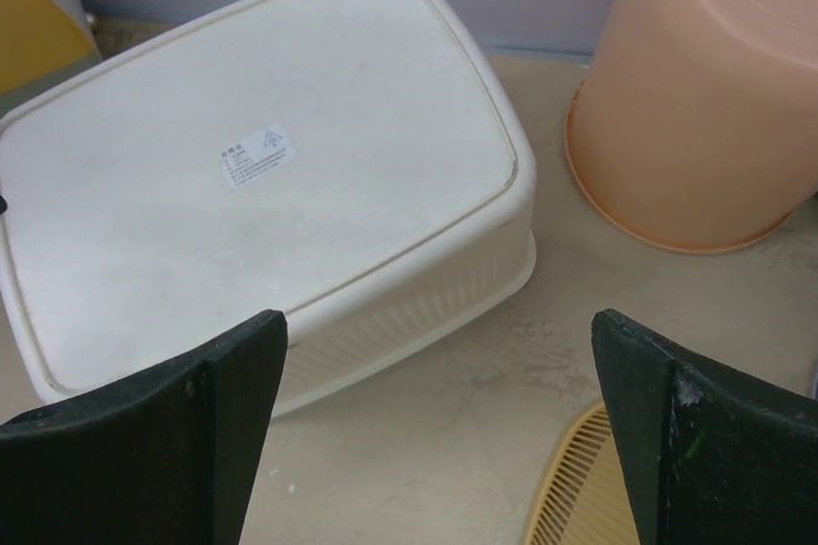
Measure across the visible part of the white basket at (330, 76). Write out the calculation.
Real size ~ 33.3 cm
Opposite edges: (11, 318), (506, 99)
Size in the image = sqrt((506 - 11)**2 + (318 - 99)**2) = 541 px
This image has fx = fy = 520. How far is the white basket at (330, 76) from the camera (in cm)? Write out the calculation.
Distance from the camera = focal length * real size / size in the image = 520 * 33.3 / 541 = 32.0 cm
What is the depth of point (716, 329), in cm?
47.0
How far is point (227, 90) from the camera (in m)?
0.345
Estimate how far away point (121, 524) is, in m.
0.072
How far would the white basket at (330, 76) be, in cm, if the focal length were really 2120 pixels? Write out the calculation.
Distance from the camera = focal length * real size / size in the image = 2120 * 33.3 / 541 = 130.5 cm
